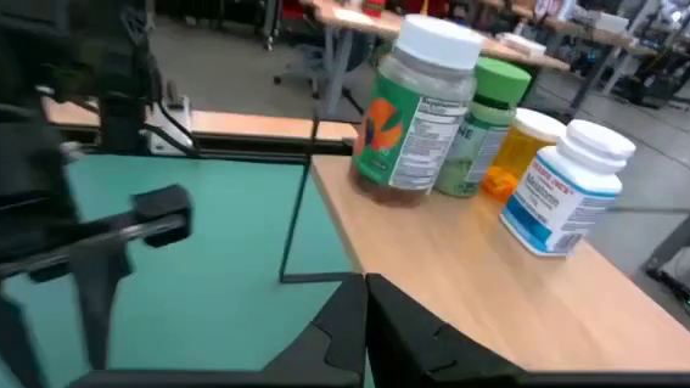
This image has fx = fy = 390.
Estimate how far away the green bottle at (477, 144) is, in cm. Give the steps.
True span ~ 9.8 cm
Edges: (460, 196), (506, 62)
Apparent span = sqrt((506 - 460)**2 + (196 - 62)**2) = 142 px
Distance = focal length * true span / apparent span = 390 * 9.8 / 142 = 26.9 cm
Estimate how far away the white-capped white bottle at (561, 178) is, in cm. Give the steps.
True span ~ 5.4 cm
Edges: (535, 155), (601, 214)
Apparent span = sqrt((601 - 535)**2 + (214 - 155)**2) = 89 px
Distance = focal length * true span / apparent span = 390 * 5.4 / 89 = 23.7 cm
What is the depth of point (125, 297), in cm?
33.8
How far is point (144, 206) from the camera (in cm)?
23.6
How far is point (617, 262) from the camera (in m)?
2.255
